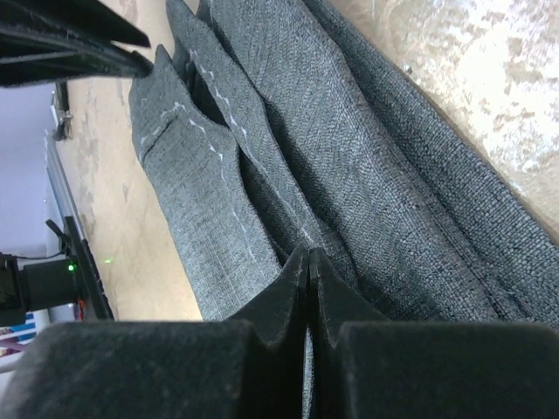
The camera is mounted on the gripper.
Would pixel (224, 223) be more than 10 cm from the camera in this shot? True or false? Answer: true
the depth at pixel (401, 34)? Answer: about 11.7 cm
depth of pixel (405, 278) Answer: about 11.2 cm
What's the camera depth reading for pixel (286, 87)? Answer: about 15.0 cm
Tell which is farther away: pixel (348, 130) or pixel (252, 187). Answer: pixel (252, 187)
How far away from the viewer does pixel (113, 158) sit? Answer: about 39.3 cm
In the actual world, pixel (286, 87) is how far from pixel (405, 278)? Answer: about 8.6 cm
